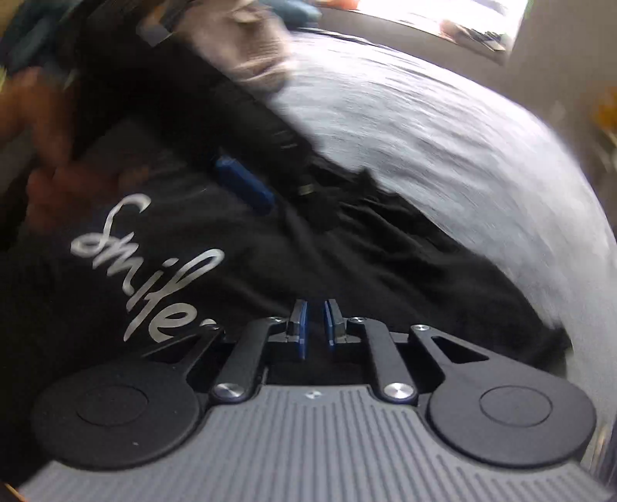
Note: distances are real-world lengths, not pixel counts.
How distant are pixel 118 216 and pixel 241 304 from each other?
17.0 cm

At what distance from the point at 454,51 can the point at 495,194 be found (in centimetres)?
172.5

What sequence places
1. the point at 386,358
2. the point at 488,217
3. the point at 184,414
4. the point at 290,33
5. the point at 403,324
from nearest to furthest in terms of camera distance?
the point at 184,414 < the point at 386,358 < the point at 403,324 < the point at 488,217 < the point at 290,33

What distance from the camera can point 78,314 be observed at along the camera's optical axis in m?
0.171

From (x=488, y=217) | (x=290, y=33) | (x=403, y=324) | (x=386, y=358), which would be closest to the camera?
(x=386, y=358)

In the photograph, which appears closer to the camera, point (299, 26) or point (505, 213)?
point (505, 213)

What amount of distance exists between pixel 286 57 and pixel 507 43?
5.676ft

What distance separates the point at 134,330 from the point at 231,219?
135mm

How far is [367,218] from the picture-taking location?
28.9 cm

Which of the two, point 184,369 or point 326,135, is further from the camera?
point 326,135

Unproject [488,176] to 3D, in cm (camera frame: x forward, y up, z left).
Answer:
(42.7, 12.7, -30.4)

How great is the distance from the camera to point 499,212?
0.359 m

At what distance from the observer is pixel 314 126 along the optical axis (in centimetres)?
42.1

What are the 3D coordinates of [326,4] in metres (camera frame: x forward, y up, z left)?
(1.656, 1.934, -0.095)

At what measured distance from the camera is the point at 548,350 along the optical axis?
0.671 ft

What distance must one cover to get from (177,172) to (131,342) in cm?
20.5

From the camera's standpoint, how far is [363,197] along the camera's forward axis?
0.991 ft

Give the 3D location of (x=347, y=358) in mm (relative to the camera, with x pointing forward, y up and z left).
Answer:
(91, -37, -11)

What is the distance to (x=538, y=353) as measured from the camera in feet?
0.665

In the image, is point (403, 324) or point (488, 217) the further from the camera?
point (488, 217)

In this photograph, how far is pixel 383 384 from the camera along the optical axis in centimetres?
6.0

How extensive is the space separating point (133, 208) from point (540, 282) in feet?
1.584

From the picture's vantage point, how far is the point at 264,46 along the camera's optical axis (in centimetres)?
45.8
